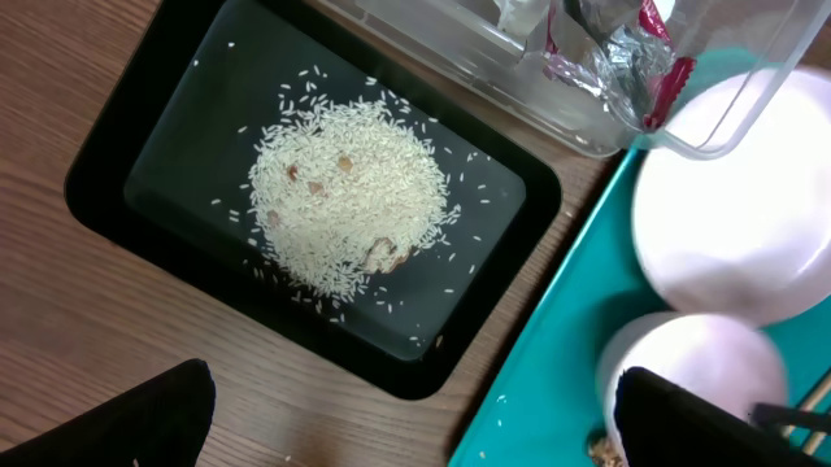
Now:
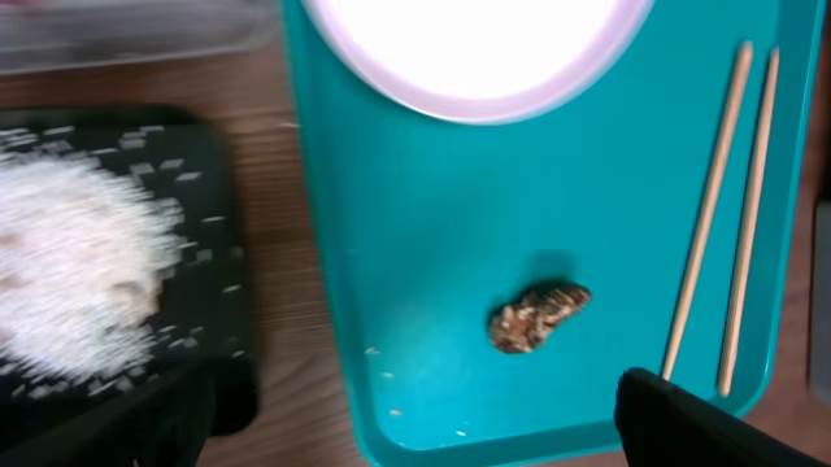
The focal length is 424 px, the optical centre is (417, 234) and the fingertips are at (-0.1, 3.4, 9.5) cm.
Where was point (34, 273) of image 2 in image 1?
[335, 193]
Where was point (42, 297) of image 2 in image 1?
[327, 212]
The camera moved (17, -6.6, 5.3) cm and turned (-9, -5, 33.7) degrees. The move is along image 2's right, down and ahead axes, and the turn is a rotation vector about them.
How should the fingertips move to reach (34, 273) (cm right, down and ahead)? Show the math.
Same point in image 1: (335, 193)
Lens distortion: small
With the camera's turn undone = (335, 193) rotated by (9, 5, -33.7) degrees = (342, 172)
Parallax in x = 342 - 34 = 308 px
Pixels from centre = 342 - 417 = -75 px
Depth = (focal length × move right - pixels from centre × move ahead) / parallax = (424 × 17 - (-75) × 5.3) / 308 = (7208 - (-397.5)) / 308 = 7605.5 / 308 = 24.7 cm
Right of the camera ≈ -22.7 cm
Down from the camera ≈ 2.3 cm
From the fingertips = (right, down, depth) - fingertips = (-22.7, 2.3, 24.7) - (-0.1, 3.4, 9.5) = (-22.6, -1.1, 15.2) cm
Would closing now pinch that exact spot? no
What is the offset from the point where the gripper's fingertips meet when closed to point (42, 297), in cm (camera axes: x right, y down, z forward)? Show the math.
Same point in image 1: (327, 212)
Lens distortion: small
With the camera's turn undone = (327, 212) rotated by (9, 5, -33.7) degrees = (346, 192)
Parallax in x = 346 - 42 = 304 px
Pixels from centre = 346 - 417 = -71 px
Depth = (focal length × move right - pixels from centre × move ahead) / parallax = (424 × 17 - (-71) × 5.3) / 304 = (7208 - (-376.3)) / 304 = 7584.3 / 304 = 24.9 cm
Right of the camera ≈ -22.4 cm
Down from the camera ≈ 3.8 cm
From the fingertips = (right, down, depth) - fingertips = (-22.4, 3.8, 24.9) - (-0.1, 3.4, 9.5) = (-22.3, 0.4, 15.4) cm
Would closing now pinch that exact spot? no
